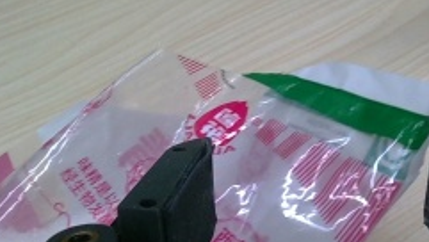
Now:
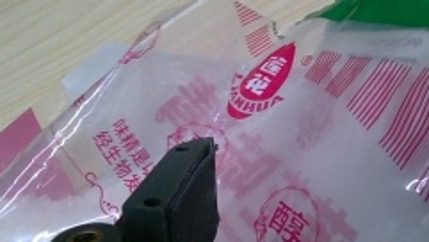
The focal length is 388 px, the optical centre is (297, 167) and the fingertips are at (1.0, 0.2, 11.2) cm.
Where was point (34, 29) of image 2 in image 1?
out of view
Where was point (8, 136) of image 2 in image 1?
out of view
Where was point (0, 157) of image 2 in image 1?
out of view
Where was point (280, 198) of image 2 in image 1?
[224, 225]
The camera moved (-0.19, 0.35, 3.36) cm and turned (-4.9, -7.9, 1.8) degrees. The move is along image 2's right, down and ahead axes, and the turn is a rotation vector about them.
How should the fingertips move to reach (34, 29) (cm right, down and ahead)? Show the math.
Match in image 1: out of view, so can't triangulate
Depth ≈ 21.7 cm
Right of the camera ≈ -14.9 cm
Down from the camera ≈ -7.8 cm
From the fingertips = (right, down, depth) - fingertips = (-14.9, -7.8, 21.7) - (1.0, 0.2, 11.2) = (-15.9, -8.0, 10.5) cm
Between the fingers? no
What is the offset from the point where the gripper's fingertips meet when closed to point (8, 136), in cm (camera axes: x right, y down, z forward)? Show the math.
Match in image 1: out of view, so can't triangulate
Depth ≈ 13.7 cm
Right of the camera = (x - centre x) × depth / focal length = (8 - 297) × 13.7 / 388 = -10.2 cm
Down from the camera = (y - centre y) × depth / focal length = (136 - 167) × 13.7 / 388 = -1.1 cm
From the fingertips = (right, down, depth) - fingertips = (-10.2, -1.1, 13.7) - (1.0, 0.2, 11.2) = (-11.2, -1.3, 2.5) cm
Between the fingers? no
